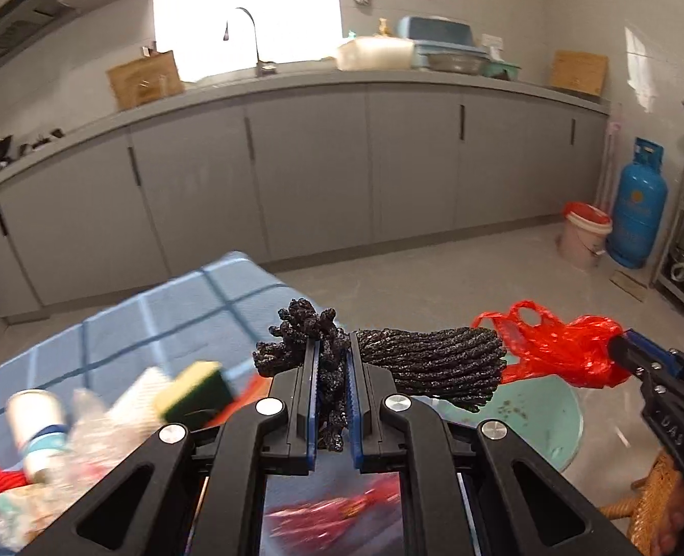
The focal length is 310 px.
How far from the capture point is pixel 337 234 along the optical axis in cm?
125.1

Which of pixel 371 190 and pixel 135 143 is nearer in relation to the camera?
pixel 135 143

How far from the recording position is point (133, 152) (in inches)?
33.71

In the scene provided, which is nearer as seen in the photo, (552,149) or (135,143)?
(135,143)

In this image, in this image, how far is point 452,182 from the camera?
4.078ft

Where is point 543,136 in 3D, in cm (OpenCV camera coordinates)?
(101.5, -68.6, 121.4)

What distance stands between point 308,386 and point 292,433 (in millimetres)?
19

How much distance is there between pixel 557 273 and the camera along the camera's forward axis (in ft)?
3.896

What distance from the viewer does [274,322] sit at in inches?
13.77

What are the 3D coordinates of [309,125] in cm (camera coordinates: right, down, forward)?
(-10.7, -52.1, 98.5)

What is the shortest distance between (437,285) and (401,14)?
1.428 metres

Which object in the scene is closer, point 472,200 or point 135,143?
point 135,143

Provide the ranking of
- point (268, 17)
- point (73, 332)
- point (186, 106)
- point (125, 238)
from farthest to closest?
1. point (268, 17)
2. point (125, 238)
3. point (186, 106)
4. point (73, 332)

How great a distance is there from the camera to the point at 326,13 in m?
1.162

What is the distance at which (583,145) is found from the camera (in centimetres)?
129.9

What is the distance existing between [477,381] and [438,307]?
1.010 metres

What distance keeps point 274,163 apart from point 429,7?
1.330 m

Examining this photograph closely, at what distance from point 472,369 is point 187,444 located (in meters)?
0.116

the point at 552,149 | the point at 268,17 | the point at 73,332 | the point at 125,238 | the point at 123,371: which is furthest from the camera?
the point at 552,149

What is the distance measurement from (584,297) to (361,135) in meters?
1.132

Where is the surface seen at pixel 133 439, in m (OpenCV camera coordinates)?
(-0.166, 0.134, 0.189)

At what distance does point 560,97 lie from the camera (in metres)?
1.102

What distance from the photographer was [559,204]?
147.7 centimetres
